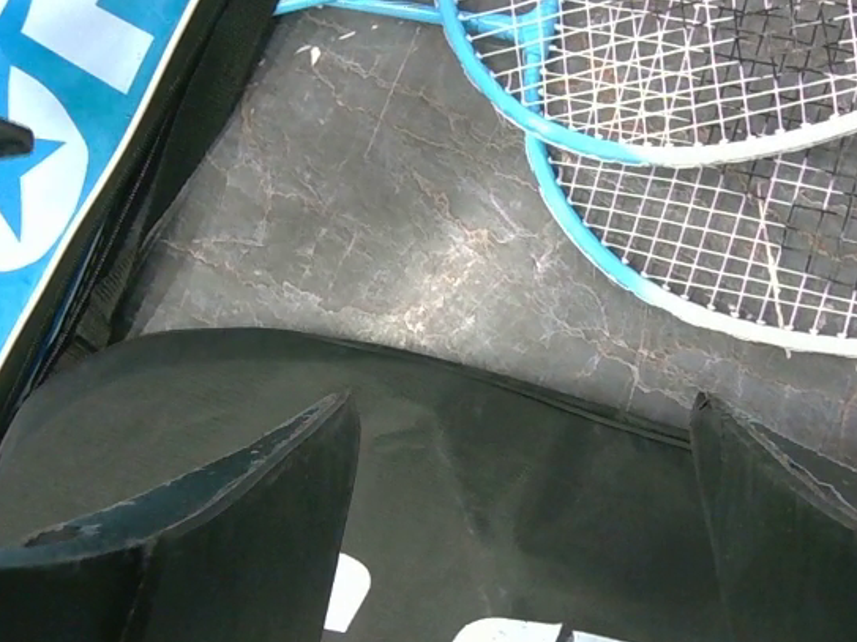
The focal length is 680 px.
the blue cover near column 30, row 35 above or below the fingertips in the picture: above
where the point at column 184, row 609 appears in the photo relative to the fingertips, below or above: below
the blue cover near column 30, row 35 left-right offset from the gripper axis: left: 223 mm
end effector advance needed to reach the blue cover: 212 mm
